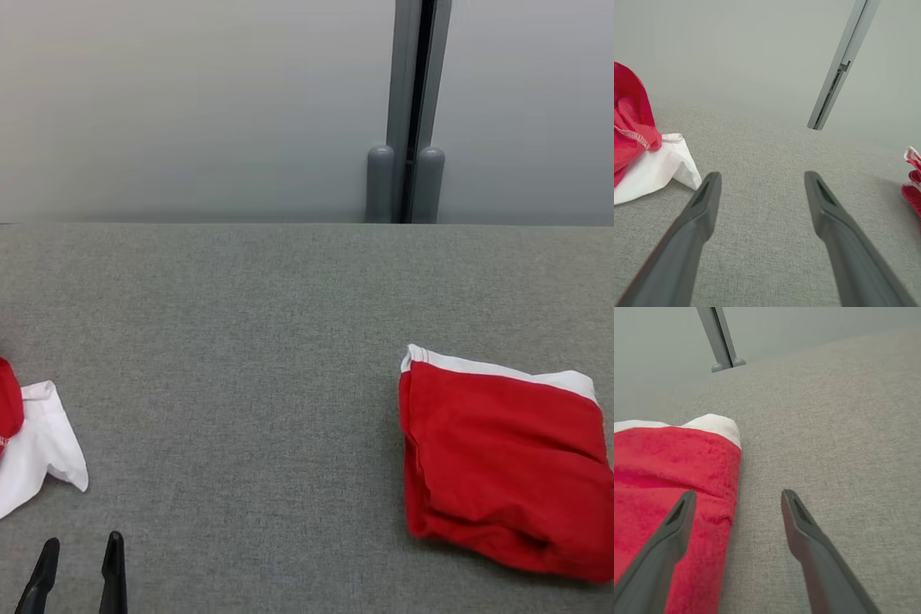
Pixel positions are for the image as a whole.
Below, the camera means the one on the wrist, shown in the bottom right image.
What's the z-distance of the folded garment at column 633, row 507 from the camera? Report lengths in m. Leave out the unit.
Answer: 0.134
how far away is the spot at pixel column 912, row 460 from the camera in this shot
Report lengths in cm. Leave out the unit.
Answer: 17.9
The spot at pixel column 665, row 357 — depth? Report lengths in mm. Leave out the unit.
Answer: 645
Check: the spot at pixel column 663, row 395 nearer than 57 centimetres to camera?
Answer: Yep.
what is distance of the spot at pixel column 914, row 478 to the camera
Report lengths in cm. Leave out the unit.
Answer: 16.9
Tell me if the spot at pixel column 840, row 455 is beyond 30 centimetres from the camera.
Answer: Nope.
